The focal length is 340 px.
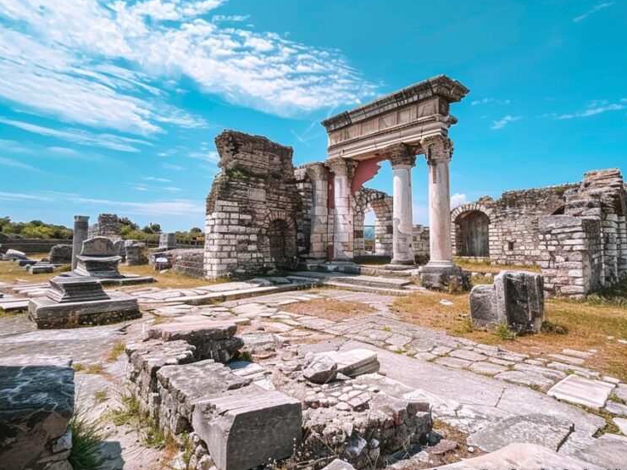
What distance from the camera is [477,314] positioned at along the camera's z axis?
5365 mm

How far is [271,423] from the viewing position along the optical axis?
79.0 inches

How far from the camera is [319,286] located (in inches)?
416

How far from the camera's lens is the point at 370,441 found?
2169mm

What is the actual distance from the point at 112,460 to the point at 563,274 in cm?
886

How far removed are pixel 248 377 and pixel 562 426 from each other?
2600mm

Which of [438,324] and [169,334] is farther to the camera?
[438,324]

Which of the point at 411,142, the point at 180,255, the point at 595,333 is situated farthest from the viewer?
the point at 180,255

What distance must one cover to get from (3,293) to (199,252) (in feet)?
17.2

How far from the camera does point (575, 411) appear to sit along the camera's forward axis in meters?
2.73

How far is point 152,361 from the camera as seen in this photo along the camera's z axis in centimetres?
296

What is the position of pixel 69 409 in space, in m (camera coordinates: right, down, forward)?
(-1.29, 0.93, 1.91)

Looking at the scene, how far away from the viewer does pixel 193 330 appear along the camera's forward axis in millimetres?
3696

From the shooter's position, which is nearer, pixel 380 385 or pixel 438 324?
pixel 380 385

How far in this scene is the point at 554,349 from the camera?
426 centimetres

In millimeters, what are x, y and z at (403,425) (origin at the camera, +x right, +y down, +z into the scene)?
(632, 1318, 2300)

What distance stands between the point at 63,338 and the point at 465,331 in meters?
5.95

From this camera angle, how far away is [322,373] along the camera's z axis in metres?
2.97

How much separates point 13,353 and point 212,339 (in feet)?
8.63

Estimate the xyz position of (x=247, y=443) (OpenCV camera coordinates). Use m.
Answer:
(-0.36, 1.16, 1.91)

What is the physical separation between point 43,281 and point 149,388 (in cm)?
1185

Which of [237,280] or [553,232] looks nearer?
[553,232]

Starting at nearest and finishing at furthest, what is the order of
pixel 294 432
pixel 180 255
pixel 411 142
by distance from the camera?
pixel 294 432 < pixel 411 142 < pixel 180 255
